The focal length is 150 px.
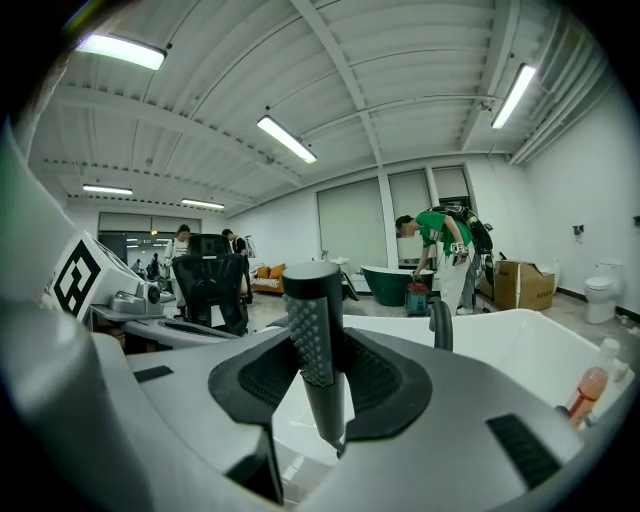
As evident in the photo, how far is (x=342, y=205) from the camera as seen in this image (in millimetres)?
3467

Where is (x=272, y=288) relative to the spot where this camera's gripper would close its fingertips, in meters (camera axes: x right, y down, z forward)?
(-1.251, 0.828, 3.611)

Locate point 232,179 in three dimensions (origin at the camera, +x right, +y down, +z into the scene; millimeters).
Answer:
(-2131, -1789, 3095)

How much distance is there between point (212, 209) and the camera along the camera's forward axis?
15.052ft

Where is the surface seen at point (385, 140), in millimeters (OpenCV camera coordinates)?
(1159, -2064, 2239)

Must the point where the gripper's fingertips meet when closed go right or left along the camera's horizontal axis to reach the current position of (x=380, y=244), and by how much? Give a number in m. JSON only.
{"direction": "right", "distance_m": 1.275}

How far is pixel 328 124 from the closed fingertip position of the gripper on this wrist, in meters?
2.400

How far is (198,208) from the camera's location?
424.2 cm

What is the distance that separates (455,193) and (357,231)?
225.5cm

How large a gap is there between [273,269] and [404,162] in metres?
4.145

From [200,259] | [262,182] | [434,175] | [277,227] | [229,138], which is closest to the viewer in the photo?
[200,259]

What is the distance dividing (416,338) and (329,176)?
3.461m

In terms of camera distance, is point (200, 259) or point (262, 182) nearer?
point (200, 259)

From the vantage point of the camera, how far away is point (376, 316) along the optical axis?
7.135 feet

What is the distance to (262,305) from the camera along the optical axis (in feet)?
10.238

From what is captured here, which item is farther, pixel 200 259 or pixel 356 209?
pixel 356 209

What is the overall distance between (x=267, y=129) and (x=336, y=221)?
240.8cm

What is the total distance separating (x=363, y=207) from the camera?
10.660 ft

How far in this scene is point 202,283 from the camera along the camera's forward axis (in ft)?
2.894

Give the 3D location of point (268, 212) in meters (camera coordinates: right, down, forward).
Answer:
(-1.620, -1.275, 4.381)

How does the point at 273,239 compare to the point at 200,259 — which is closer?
the point at 200,259

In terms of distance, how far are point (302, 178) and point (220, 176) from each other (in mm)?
1955

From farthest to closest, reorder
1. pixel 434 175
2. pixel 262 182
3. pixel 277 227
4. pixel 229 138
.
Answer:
pixel 277 227 > pixel 262 182 > pixel 434 175 > pixel 229 138

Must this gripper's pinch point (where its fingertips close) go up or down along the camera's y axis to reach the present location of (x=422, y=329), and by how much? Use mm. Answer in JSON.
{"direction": "down", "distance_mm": 321}

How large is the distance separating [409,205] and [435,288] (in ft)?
5.740

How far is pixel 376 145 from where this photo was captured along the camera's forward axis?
7.190 ft

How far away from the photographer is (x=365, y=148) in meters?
2.512
